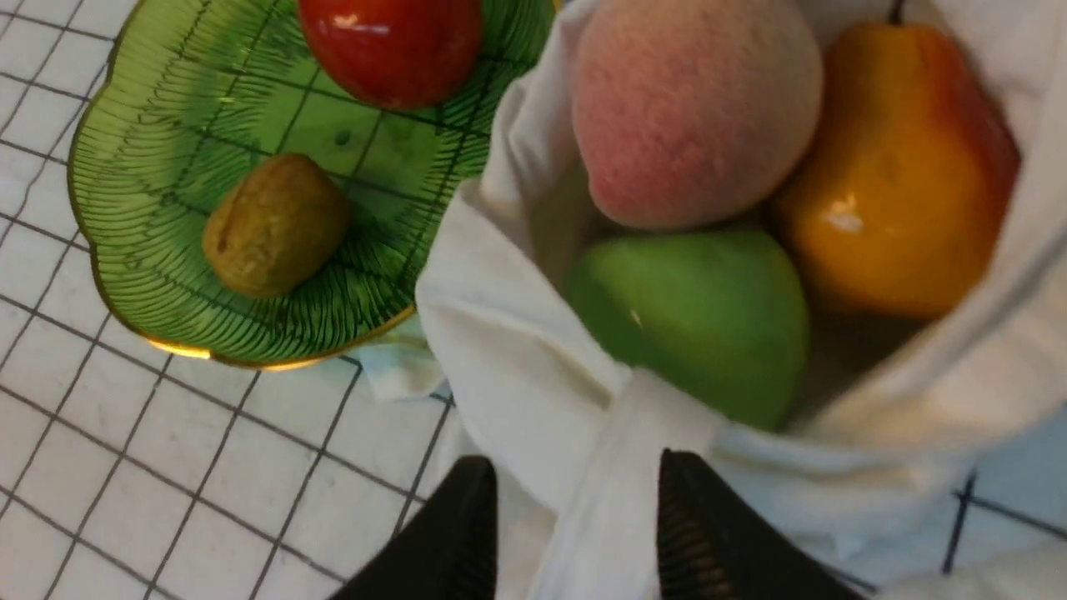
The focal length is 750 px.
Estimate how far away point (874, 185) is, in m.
0.232
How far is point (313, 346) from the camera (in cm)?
32.3
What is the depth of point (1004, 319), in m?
0.191
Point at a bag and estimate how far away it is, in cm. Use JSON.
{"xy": [572, 417], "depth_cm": 20.3}
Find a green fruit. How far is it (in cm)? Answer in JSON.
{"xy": [687, 301], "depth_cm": 22.2}
